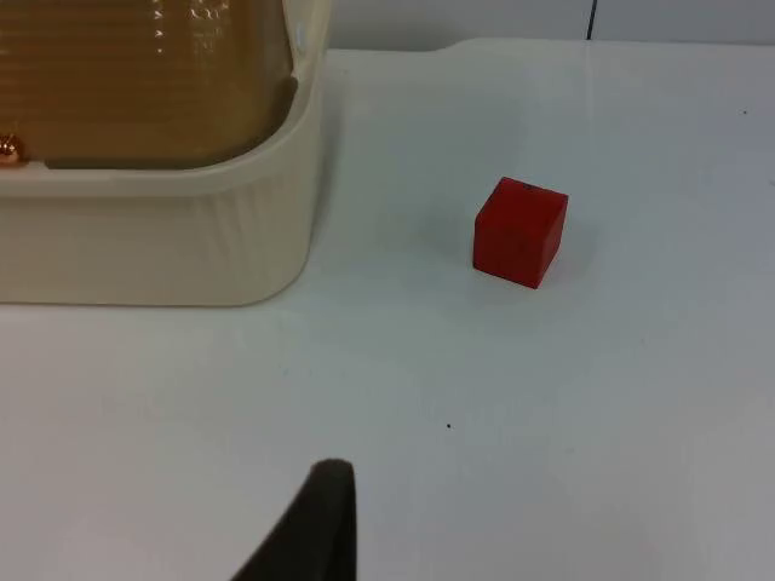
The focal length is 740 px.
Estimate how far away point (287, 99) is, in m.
0.446
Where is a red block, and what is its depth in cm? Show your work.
Location: (521, 231)
Edge pixels: (503, 279), (532, 185)
Size in pixels = √((532 − 503)² + (279 − 185)²) = 98 px
Actual size ≈ 6.8 cm
Depth = focal length × actual size / size in pixels = 740 × 6.8 / 98 = 51.3 cm
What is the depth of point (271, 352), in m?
0.491
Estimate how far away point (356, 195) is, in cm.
59.0
